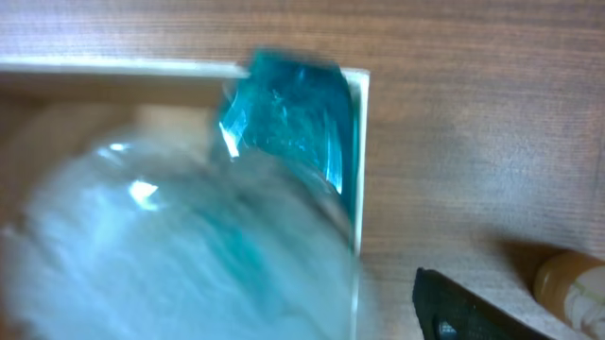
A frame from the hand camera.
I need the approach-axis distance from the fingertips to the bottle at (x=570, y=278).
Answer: That'd be 6.9 cm.
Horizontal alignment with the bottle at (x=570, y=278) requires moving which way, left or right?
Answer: Pretty sure it's right.
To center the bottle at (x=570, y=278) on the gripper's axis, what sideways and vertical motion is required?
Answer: Move 16.3 cm to the right and 6.5 cm down.
